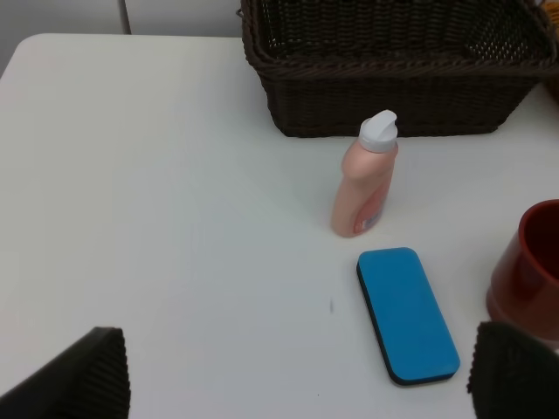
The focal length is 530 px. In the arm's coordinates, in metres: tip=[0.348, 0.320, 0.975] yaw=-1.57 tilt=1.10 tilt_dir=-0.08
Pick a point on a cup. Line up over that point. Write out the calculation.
Cup: at (528, 271)
Going straight down, the gripper lands: below the image
Gap right in the image ≈ 0.192 m
Gap up in the image ≈ 0.145 m
Image right, in the arm's axes = (cos(yaw), sin(yaw)) = (cos(-1.57), sin(-1.57)) = (0.001, -1.000)
Image up, in the arm's axes = (-sin(yaw), cos(yaw)) = (1.000, 0.001)
Move = gap right × image right + gap up × image up = 0.192 × (0.001, -1.000) + 0.145 × (1.000, 0.001) = (0.145, -0.192) m
Goal = tip + move = (0.348, 0.320) + (0.145, -0.192) = (0.493, 0.128) m
Distance to move = √(0.145² + (-0.192)²) = 0.241 m
Lined up already (within 0.02 m)? 0.241 ≥ 0.02, so no
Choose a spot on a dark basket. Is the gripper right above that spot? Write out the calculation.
Dark basket: at (393, 78)
Going straight down, the gripper lands: below the image
Gap right in the image ≈ 0.125 m
Gap up in the image ≈ 0.349 m
Image right, in the arm's axes = (cos(yaw), sin(yaw)) = (cos(-1.57), sin(-1.57)) = (0.001, -1.000)
Image up, in the arm's axes = (-sin(yaw), cos(yaw)) = (1.000, 0.001)
Move = gap right × image right + gap up × image up = 0.125 × (0.001, -1.000) + 0.349 × (1.000, 0.001) = (0.349, -0.125) m
Goal = tip + move = (0.348, 0.320) + (0.349, -0.125) = (0.697, 0.195) m
Distance to move = √(0.349² + (-0.125)²) = 0.371 m
Lined up (within 0.02 m)? 0.371 ≥ 0.02, so no
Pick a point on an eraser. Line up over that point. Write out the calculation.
Eraser: at (406, 315)
Going straight down, the gripper lands: below the image
Gap right in the image ≈ 0.130 m
Gap up in the image ≈ 0.147 m
Image right, in the arm's axes = (cos(yaw), sin(yaw)) = (cos(-1.57), sin(-1.57)) = (0.001, -1.000)
Image up, in the arm's axes = (-sin(yaw), cos(yaw)) = (1.000, 0.001)
Move = gap right × image right + gap up × image up = 0.130 × (0.001, -1.000) + 0.147 × (1.000, 0.001) = (0.147, -0.130) m
Goal = tip + move = (0.348, 0.320) + (0.147, -0.130) = (0.495, 0.190) m
Distance to move = √(0.147² + (-0.130)²) = 0.196 m
Lined up already (within 0.02 m)? 0.196 ≥ 0.02, so no
